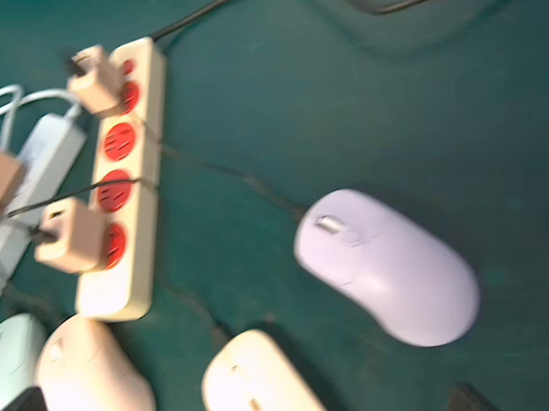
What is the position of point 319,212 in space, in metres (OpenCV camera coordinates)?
(0.030, 0.004, 0.284)

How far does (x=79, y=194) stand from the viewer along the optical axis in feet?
1.249

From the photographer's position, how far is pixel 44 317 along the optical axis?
337 mm

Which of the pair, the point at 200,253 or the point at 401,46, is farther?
the point at 401,46

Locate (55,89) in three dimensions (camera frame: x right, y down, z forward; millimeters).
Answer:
(-263, -130, 455)

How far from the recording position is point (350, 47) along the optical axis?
1.170ft

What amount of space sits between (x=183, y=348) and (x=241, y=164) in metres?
0.145

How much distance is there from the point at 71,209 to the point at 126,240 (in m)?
0.048

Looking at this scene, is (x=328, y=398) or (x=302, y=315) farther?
(x=302, y=315)

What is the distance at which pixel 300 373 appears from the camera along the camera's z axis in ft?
0.877

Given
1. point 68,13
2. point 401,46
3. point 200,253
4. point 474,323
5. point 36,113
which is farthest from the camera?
point 68,13

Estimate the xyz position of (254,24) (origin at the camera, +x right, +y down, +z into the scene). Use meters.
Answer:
(-0.022, -0.170, 0.400)

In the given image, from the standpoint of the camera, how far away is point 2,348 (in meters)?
0.301

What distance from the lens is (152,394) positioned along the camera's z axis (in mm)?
287

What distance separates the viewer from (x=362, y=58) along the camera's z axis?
0.350m

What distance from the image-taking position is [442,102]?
31.5cm

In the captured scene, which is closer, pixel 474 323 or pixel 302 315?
pixel 474 323

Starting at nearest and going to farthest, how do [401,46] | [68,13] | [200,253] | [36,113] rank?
[200,253] < [401,46] < [36,113] < [68,13]

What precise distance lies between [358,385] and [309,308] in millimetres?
53

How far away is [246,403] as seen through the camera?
24.7 centimetres

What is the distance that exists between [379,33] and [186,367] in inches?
11.75

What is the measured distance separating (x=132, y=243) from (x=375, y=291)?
0.180 m

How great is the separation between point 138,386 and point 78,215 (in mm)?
122
